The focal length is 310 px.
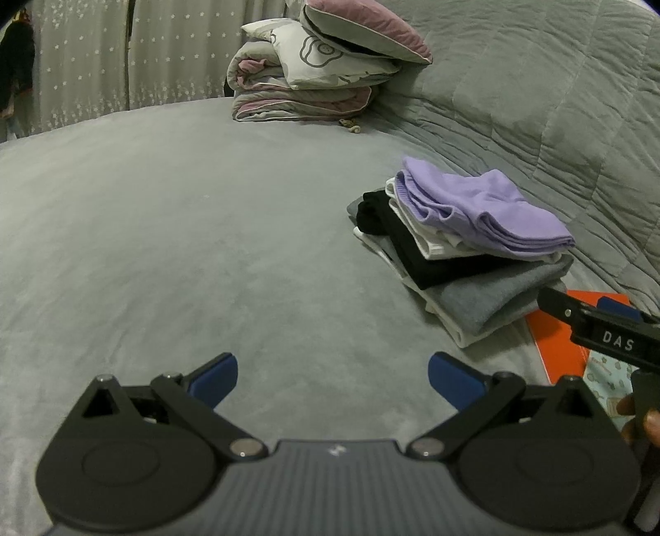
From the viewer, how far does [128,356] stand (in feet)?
0.720

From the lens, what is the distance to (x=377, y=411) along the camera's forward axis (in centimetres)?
22.6

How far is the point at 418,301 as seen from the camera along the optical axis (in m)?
0.327

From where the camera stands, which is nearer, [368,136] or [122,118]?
[368,136]

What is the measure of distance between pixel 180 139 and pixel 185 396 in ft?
2.681

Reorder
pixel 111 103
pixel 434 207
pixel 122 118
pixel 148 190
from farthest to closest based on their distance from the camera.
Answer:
pixel 111 103 → pixel 122 118 → pixel 148 190 → pixel 434 207

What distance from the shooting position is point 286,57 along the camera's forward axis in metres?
0.746

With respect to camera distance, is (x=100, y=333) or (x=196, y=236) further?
(x=196, y=236)

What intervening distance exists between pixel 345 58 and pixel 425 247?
83.3 cm

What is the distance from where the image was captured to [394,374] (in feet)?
0.832

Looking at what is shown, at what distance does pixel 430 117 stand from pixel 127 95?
2.234 m

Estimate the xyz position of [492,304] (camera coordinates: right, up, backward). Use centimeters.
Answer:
(13.5, -1.5, -24.3)

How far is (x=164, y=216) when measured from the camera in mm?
388

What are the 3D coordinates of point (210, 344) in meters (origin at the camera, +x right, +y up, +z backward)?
(-0.109, -0.050, -0.249)

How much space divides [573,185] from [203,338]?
64.5cm

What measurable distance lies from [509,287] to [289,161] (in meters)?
0.500

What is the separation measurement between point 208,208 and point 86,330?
0.837 feet

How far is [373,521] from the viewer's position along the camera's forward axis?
0.131 feet

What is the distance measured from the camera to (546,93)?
1.427 ft

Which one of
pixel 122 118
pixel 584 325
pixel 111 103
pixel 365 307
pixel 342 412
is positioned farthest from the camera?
pixel 111 103

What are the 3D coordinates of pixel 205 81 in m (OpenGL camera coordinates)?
(-0.997, 1.570, -1.809)

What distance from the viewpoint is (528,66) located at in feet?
1.516

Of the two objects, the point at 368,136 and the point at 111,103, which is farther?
the point at 111,103
